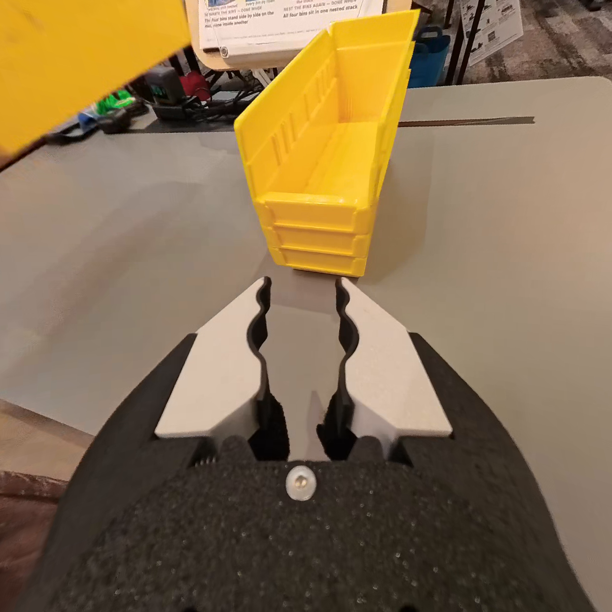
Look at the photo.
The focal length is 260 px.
I'm trying to figure out if the spot at column 163, row 333 or the spot at column 589, row 63 is closer to the camera. Which? Answer in JSON.
Answer: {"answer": "spot at column 163, row 333"}
depth of the spot at column 560, row 507
Give it in centimeters. Answer in JSON.
Answer: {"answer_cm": 16}
Depth order question: does the spot at column 464, row 134 come after the spot at column 279, row 98 going away from the camera? Answer in JSON.
Answer: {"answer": true}
I want the one farther from the camera, the spot at column 120, row 168 or the spot at column 109, row 127. Answer in JSON.
Answer: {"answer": "spot at column 109, row 127"}
